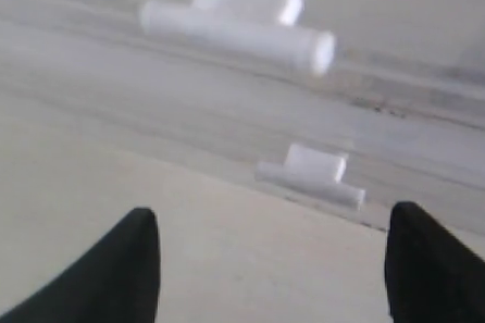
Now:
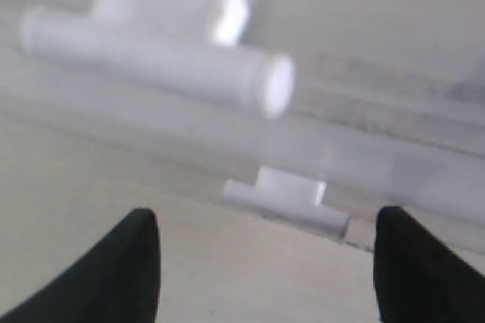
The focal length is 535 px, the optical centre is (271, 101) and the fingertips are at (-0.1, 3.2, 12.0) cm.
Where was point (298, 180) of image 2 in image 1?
[323, 157]
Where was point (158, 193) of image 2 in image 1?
[198, 175]
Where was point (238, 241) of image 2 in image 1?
[264, 219]
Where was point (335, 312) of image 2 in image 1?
[348, 282]
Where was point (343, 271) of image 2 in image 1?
[356, 246]
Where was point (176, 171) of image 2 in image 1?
[214, 157]
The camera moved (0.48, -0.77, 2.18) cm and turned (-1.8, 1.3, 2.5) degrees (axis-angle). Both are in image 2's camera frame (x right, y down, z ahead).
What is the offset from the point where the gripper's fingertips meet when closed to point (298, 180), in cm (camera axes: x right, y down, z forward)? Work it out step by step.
In image 1: (323, 157)
Lens distortion: small
Corrected for the turn = (323, 157) rotated by (1.8, -1.3, -2.5) degrees = (313, 138)
Shift in y = 138 - 180 = -42 px
Pixels from centre = 138 - 101 = 37 px
Depth = (focal length * move down - pixels from centre * move ahead) / shift = (535 * (-0.77) - 37 * 2.18) / (-42) = (-411.95 - 80.66) / (-42) = -492.61 / (-42) = 11.7 cm
Right of the camera = (x - centre x) * depth / focal length = (298 - 271) * 11.7 / 535 = 0.6 cm
Down from the camera = (y - centre y) * depth / focal length = (180 - 101) * 11.7 / 535 = 1.7 cm
Offset = (right, down, depth) - fingertips = (0.6, 1.7, 11.7) - (-0.1, 3.2, 12.0) = (0.7, -1.5, -0.3) cm
Between the fingers? maybe
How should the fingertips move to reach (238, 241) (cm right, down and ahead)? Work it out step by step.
In image 1: (264, 219)
Lens distortion: small
Corrected for the turn = (264, 219) rotated by (1.8, -1.3, -2.5) degrees = (257, 202)
Shift in y = 202 - 241 = -39 px
Pixels from centre = 202 - 101 = 101 px
Depth = (focal length * move down - pixels from centre * move ahead) / shift = (535 * (-0.77) - 101 * 2.18) / (-39) = (-411.95 - 220.18) / (-39) = -632.13 / (-39) = 16.2 cm
Right of the camera = (x - centre x) * depth / focal length = (238 - 271) * 16.2 / 535 = -1.0 cm
Down from the camera = (y - centre y) * depth / focal length = (241 - 101) * 16.2 / 535 = 4.2 cm
Offset = (right, down, depth) - fingertips = (-1.0, 4.2, 16.2) - (-0.1, 3.2, 12.0) = (-0.9, 1.0, 4.2) cm
Between the fingers? no
